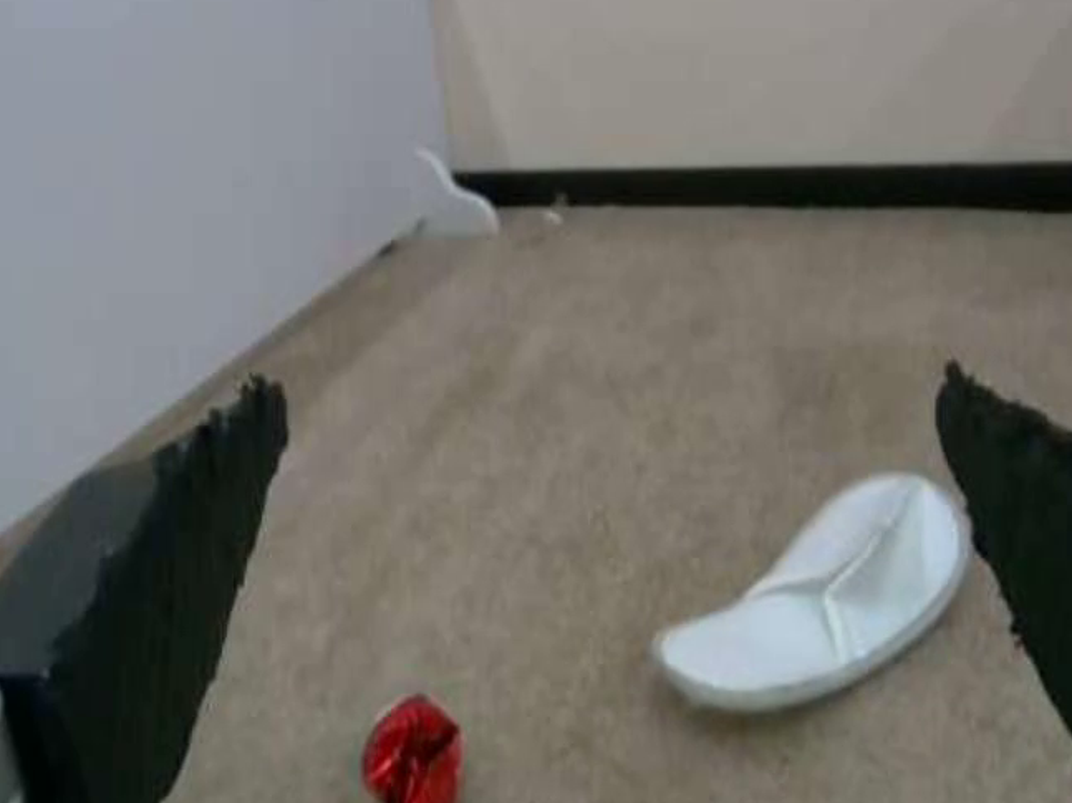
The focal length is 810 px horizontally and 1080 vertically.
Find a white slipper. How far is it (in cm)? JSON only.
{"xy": [867, 575], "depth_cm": 54.9}
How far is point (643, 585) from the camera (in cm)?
62.0
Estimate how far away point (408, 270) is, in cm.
124.2
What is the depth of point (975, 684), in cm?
50.6
